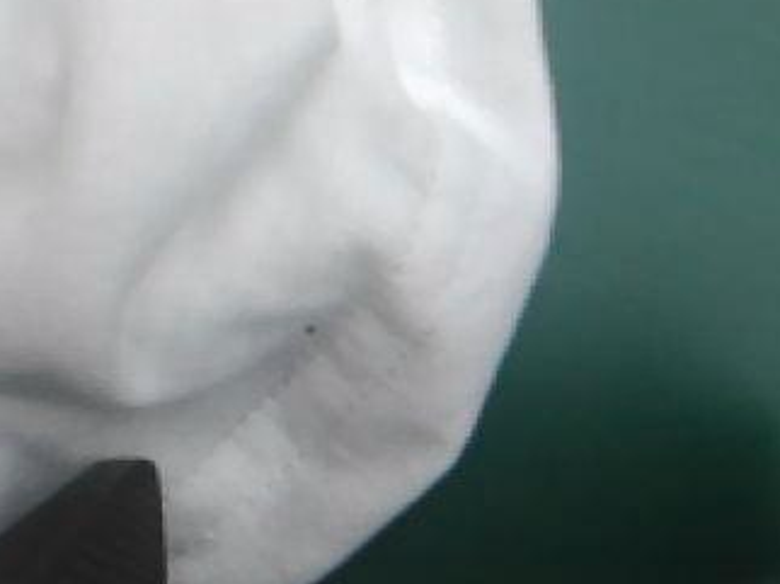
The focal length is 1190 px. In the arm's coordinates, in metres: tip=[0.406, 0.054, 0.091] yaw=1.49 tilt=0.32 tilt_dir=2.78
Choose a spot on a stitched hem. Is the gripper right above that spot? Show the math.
Stitched hem: at (362, 342)
Spot straight below the gripper: (486, 525)
Error right in the image ≈ -0.014 m
Error up in the image ≈ 0.021 m
Image right, in the arm's axes = (cos(yaw), sin(yaw)) = (cos(1.49), sin(1.49)) = (0.081, 0.997)
Image up, in the arm's axes = (-sin(yaw), cos(yaw)) = (-0.997, 0.081)
Move = error right * image right + error up * image up = -0.014 * (0.081, 0.997) + 0.021 * (-0.997, 0.081) = (-0.022, -0.012) m
Target = tip + move = (0.406, 0.054) + (-0.022, -0.012) = (0.384, 0.042) m
Distance to move = sqrt((-0.022)^2 + (-0.012)^2) = 0.025 m
Lined up (within 0.02 m)? 0.025 >= 0.02, so no
